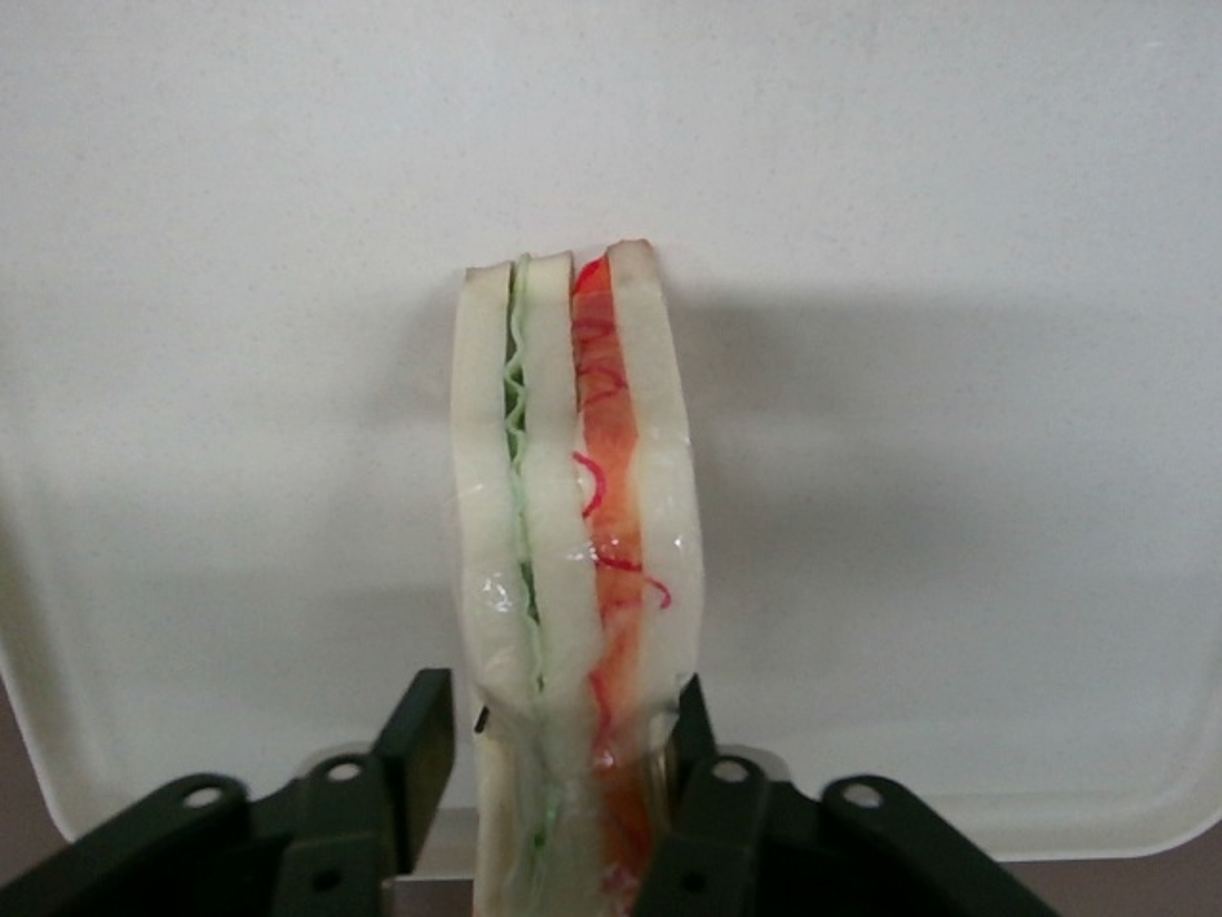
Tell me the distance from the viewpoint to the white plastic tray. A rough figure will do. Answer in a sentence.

From the viewpoint of this photo, the white plastic tray is 0.19 m away.

